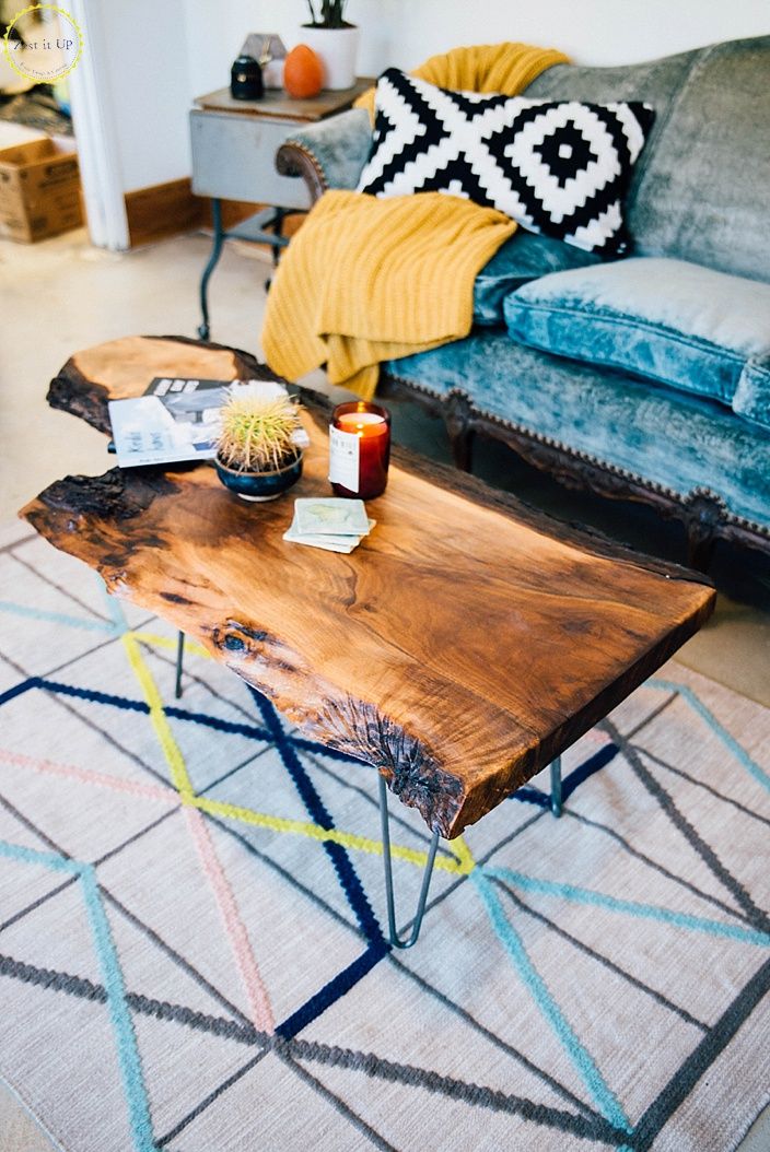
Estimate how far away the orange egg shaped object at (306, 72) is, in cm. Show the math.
Edges: (302, 44), (302, 100)
Real size ≈ 16.2 cm
Size in the image = 100 - 44 = 56 px
Focal length ≈ 980 px
Distance = focal length · real size / size in the image = 980 · 16.2 / 56 = 283.5 cm
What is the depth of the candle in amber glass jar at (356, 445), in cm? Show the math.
Edges: (364, 401), (363, 501)
Real size ≈ 14.4 cm
Size in the image = √((364 - 363)² + (501 - 401)²) = 100 px
Distance = focal length · real size / size in the image = 980 · 14.4 / 100 = 141.1 cm
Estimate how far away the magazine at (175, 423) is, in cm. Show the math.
Edges: (109, 423), (219, 423)
Real size ≈ 17.5 cm
Size in the image = 219 - 109 = 110 px
Distance = focal length · real size / size in the image = 980 · 17.5 / 110 = 155.9 cm
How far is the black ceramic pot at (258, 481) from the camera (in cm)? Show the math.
Edges: (216, 475), (302, 467)
Real size ≈ 12.3 cm
Size in the image = √((302 - 216)² + (475 - 467)²) = 86 px
Distance = focal length · real size / size in the image = 980 · 12.3 / 86 = 140.2 cm
